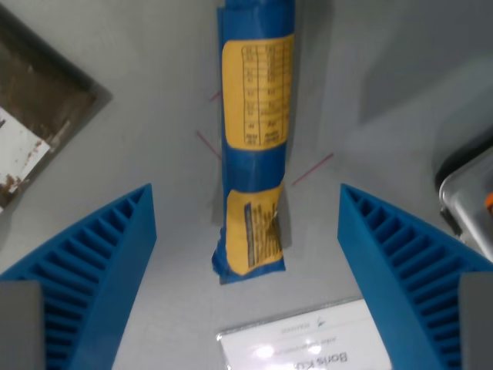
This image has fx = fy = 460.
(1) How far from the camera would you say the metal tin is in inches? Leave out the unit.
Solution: 9.6
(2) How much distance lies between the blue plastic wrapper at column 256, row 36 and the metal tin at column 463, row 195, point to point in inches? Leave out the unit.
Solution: 5.3
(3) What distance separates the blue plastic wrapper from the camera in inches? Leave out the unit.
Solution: 7.8
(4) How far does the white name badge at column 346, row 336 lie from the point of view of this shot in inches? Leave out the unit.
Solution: 11.8
